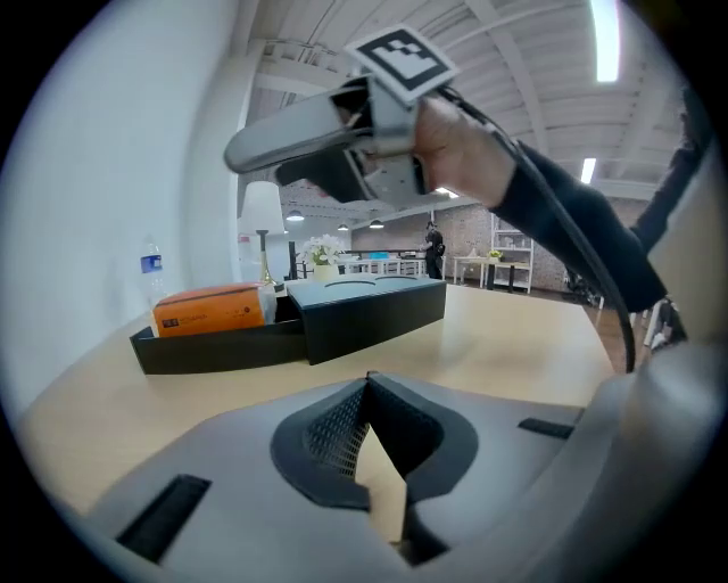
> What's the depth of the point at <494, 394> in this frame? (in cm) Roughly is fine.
approximately 12 centimetres
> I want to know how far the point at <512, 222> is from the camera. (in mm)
approximately 128 millimetres
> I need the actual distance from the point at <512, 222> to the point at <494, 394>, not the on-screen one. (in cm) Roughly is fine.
approximately 16 centimetres
